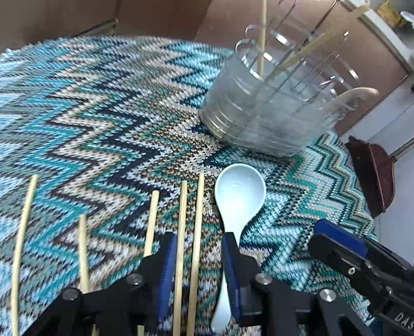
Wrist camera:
depth of the pale blue spoon at (238,198):
19 cm
distance to the point at (358,131) minus distance to the point at (323,230):
68 cm
the point at (230,211) range from camera:
19 cm
measured depth of the zigzag-patterned cloth at (90,113):
19 cm
